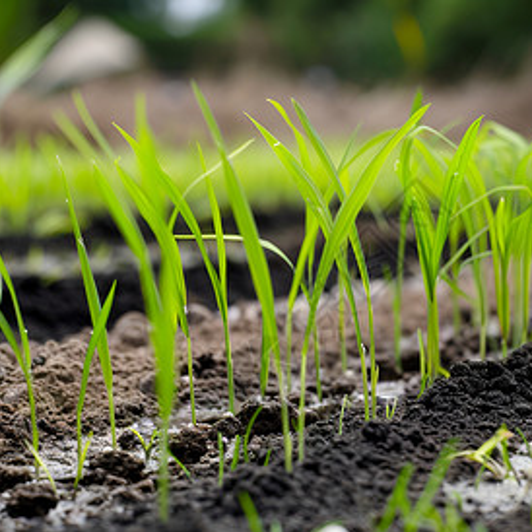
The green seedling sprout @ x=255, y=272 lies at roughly 16.7 inches from the camera.
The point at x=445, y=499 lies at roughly 15.4 inches from the camera.
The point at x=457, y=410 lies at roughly 18.0 inches from the camera.
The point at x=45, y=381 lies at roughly 19.8 inches from the camera.
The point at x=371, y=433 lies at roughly 16.7 inches from the camera.
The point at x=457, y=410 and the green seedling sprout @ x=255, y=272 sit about 3.5 inches from each other.
